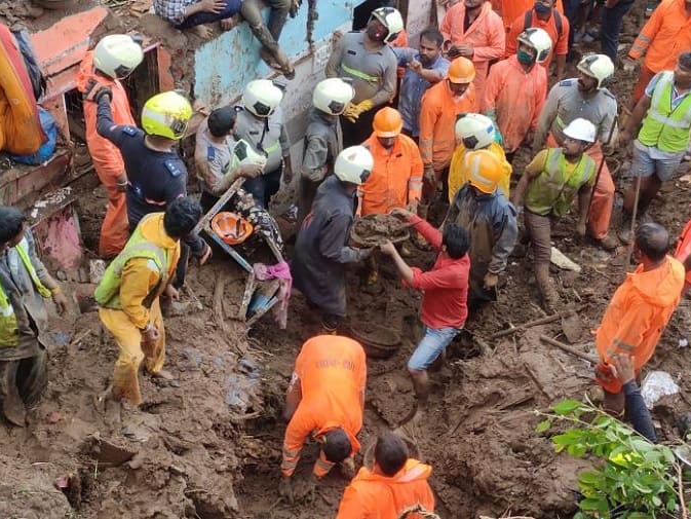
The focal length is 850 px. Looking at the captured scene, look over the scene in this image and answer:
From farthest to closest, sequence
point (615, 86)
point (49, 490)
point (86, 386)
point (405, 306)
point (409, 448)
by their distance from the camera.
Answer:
point (615, 86), point (405, 306), point (409, 448), point (86, 386), point (49, 490)

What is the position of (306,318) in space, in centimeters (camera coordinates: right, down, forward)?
(-36, 55, 791)

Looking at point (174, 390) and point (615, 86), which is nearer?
point (174, 390)

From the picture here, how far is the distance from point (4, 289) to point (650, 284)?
4035 mm

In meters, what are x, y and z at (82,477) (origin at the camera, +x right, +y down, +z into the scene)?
(-1.62, 1.34, 5.23)

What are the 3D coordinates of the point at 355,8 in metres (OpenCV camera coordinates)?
(0.13, -3.09, 10.42)

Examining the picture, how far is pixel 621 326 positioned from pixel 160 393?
3.24 meters

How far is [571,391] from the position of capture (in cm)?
646

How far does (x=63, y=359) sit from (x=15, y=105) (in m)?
1.95

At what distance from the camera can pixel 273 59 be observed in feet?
28.6

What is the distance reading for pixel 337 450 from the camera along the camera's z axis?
5.58 m

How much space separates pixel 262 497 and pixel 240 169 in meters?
2.59

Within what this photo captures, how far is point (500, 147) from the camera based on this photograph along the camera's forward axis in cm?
789

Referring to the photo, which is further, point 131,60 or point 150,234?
point 131,60

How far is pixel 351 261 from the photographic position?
277 inches

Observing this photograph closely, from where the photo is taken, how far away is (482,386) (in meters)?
6.92

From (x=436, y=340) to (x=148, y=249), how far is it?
111 inches

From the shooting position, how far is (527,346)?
283 inches

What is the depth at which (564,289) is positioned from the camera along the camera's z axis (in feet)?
26.8

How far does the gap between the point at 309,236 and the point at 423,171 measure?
5.43 feet

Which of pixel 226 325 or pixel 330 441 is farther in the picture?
pixel 226 325

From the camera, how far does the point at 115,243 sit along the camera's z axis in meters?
7.21

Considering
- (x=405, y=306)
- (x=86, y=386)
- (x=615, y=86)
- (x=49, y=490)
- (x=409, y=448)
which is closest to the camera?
(x=49, y=490)
